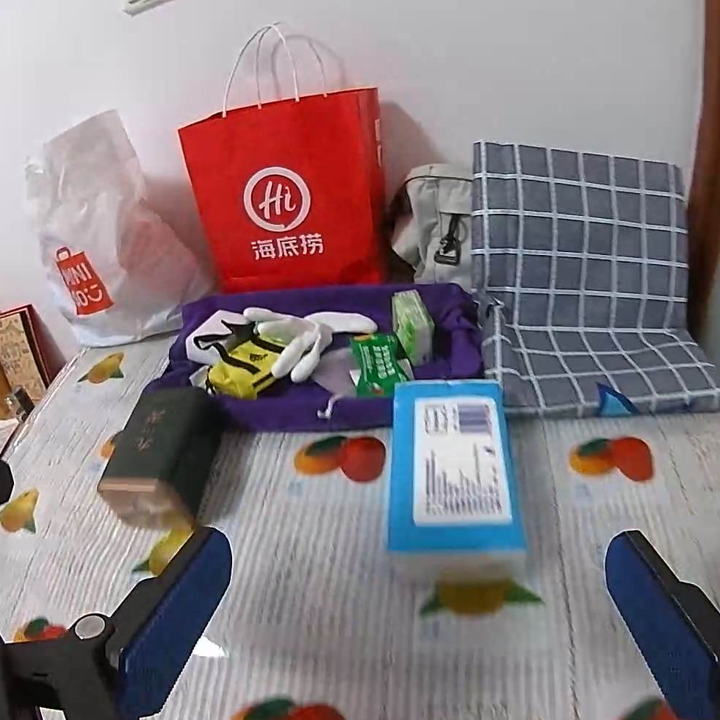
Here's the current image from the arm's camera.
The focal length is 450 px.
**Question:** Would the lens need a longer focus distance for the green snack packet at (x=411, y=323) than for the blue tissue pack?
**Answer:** Yes.

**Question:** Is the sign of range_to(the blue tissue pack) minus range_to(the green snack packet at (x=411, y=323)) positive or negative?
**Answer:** Negative.

